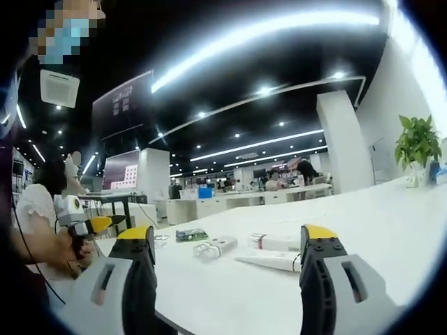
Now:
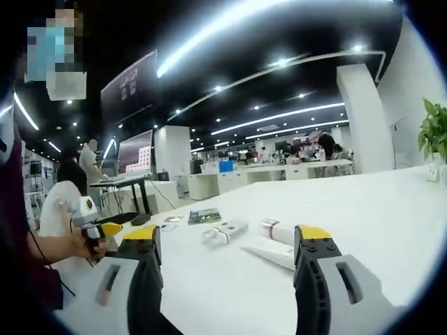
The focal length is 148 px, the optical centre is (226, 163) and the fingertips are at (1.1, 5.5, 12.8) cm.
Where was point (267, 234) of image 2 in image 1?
[257, 247]
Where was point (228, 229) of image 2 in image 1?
[219, 243]
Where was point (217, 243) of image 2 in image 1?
[210, 256]
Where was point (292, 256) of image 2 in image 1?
[296, 257]
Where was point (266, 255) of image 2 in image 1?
[262, 262]
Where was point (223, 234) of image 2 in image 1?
[215, 247]
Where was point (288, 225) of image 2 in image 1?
[276, 237]
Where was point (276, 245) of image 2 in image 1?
[270, 253]
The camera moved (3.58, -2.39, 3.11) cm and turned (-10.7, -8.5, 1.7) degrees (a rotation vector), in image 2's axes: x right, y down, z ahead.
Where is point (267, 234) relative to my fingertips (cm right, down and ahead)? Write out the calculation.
Match in image 1: (257, 247)
Lens distortion: too large to triangulate
Estimated depth: about 31.6 cm
Right of the camera: about 9.7 cm
Down from the camera: about 17.1 cm
Offset = (right, down, depth) - fingertips = (9.7, 17.1, 31.6) - (1.1, 5.5, 12.8) = (8.6, 11.6, 18.8) cm
If I closed now, would that point be between the fingertips? no
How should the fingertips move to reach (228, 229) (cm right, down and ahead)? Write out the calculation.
Match in image 1: (219, 243)
Lens distortion: too large to triangulate
Estimated depth: about 34.2 cm
Right of the camera: about 0.4 cm
Down from the camera: about 16.3 cm
Offset = (right, down, depth) - fingertips = (0.4, 16.3, 34.2) - (1.1, 5.5, 12.8) = (-0.7, 10.8, 21.4) cm
If I closed now, would that point be between the fingertips? no
